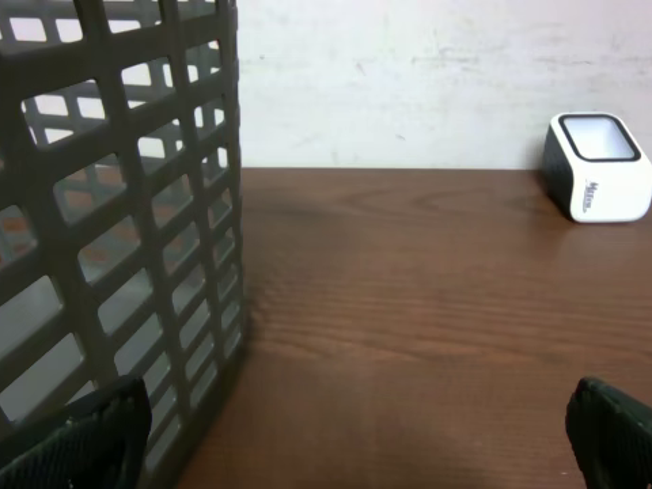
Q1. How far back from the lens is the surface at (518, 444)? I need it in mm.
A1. 258 millimeters

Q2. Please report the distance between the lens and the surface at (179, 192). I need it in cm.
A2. 19.1 centimeters

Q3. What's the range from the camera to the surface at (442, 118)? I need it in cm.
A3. 56.5 centimeters

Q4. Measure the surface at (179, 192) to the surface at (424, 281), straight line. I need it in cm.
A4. 26.0 centimeters

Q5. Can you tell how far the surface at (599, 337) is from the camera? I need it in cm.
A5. 32.6 centimeters

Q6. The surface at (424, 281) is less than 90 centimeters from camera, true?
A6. Yep

